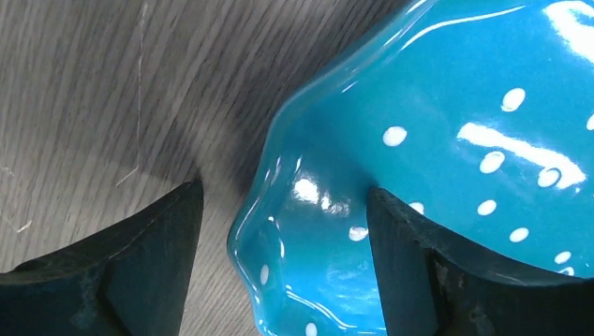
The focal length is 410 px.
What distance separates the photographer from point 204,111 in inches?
5.30

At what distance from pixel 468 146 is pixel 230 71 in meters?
0.088

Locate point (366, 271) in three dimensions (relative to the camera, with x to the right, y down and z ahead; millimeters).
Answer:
(30, 45, 177)

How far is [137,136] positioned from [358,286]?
0.368 ft

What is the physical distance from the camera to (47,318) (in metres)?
0.057

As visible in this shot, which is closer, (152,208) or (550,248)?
(152,208)

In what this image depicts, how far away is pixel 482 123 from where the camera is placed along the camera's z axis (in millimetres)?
140

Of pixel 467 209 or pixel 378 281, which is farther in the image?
pixel 467 209

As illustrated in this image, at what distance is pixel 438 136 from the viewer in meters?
0.141

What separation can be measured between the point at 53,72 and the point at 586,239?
221 mm

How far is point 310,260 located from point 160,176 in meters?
0.068

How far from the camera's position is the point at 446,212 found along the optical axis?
0.535 feet

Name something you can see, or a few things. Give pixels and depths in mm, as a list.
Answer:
- blue plate (527, 94): 136 mm
- table (31, 37): 114 mm

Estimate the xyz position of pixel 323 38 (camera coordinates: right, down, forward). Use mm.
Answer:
(8, -41, 125)

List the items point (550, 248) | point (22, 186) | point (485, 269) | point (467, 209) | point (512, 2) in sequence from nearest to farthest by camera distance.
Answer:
point (485, 269) < point (512, 2) < point (22, 186) < point (467, 209) < point (550, 248)

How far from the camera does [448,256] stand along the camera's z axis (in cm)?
8.6

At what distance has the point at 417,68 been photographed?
0.409 ft

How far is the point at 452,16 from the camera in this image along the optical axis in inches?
4.50
